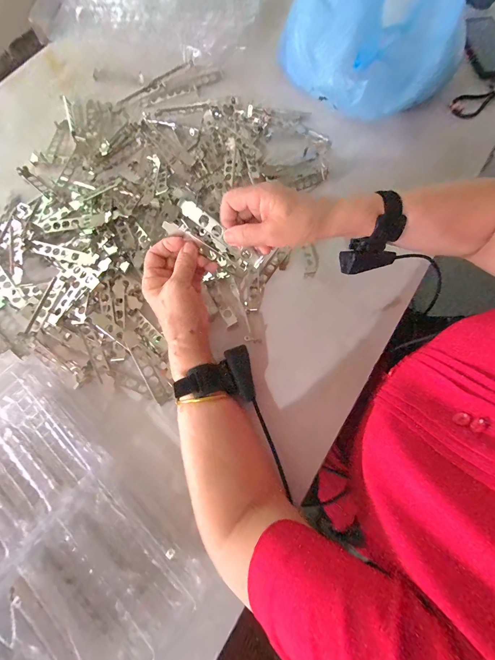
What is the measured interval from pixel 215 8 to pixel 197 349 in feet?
2.06

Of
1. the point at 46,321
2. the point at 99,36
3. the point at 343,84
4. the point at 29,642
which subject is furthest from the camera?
the point at 99,36

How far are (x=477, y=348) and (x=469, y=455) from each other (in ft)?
0.34

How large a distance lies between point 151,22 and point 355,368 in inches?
28.92

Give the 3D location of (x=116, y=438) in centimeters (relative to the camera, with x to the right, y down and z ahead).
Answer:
(-16.9, 14.0, 34.8)

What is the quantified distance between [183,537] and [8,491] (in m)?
0.21

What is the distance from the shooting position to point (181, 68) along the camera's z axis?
0.56 m

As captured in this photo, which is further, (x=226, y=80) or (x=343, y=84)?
(x=226, y=80)

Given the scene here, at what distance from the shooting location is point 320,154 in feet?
1.62

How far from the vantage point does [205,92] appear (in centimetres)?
57.6

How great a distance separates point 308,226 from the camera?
0.978 ft

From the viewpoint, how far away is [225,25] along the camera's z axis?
1.653ft

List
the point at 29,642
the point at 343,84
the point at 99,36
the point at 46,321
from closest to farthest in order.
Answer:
1. the point at 29,642
2. the point at 46,321
3. the point at 343,84
4. the point at 99,36

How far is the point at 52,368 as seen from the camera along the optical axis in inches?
14.99

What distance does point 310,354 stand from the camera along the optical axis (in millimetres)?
410

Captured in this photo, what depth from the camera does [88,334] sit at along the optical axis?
40.1cm

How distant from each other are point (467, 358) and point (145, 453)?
0.38 m

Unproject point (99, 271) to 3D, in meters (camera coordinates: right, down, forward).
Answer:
(-0.220, -0.087, 0.403)

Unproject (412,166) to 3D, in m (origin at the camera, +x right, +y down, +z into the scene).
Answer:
(0.315, -0.312, 0.518)

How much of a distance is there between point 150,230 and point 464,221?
0.43 metres

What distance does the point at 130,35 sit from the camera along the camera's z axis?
52.6 cm

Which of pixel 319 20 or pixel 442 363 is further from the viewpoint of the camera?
pixel 319 20

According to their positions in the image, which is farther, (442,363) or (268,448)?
(268,448)
